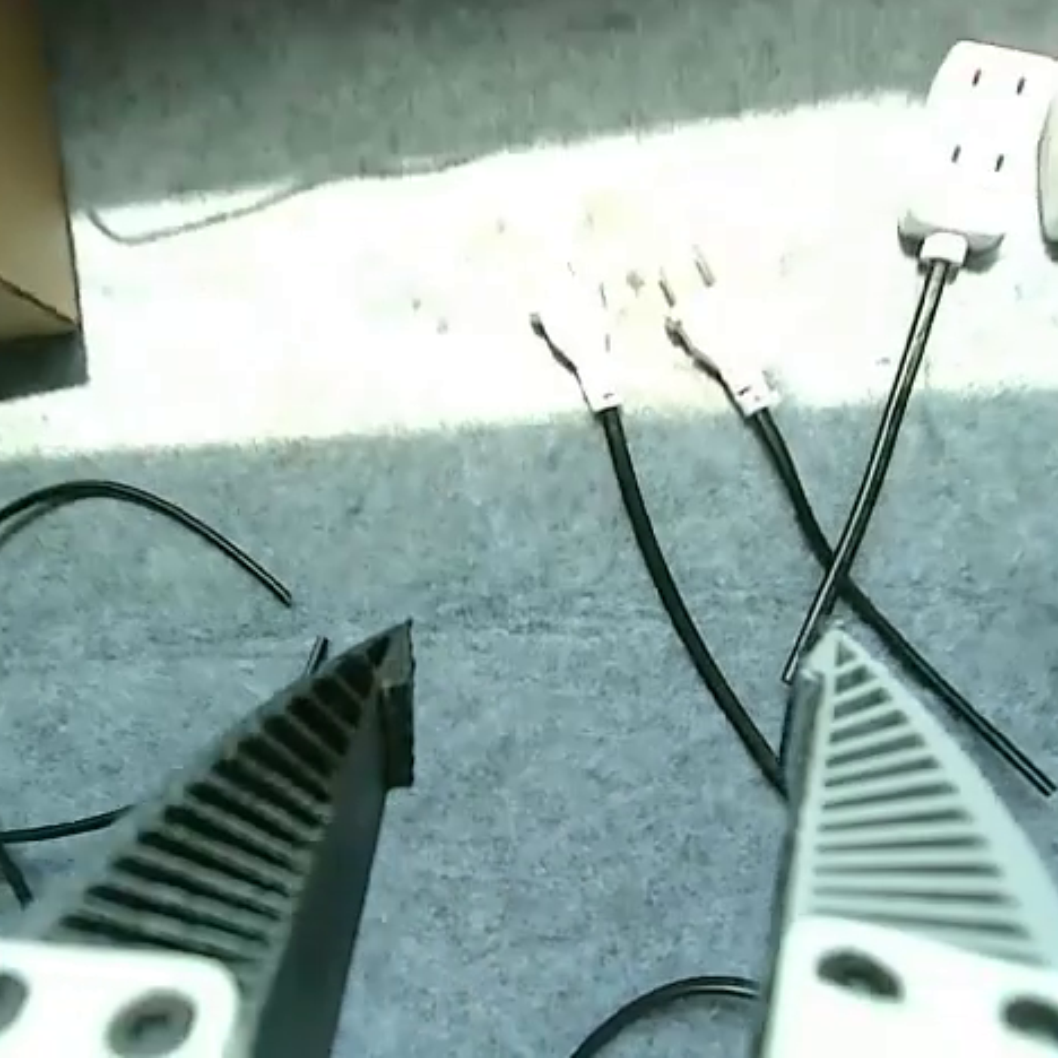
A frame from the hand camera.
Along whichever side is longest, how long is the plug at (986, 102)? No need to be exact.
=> 2 inches
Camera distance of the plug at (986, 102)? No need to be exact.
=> 11 inches
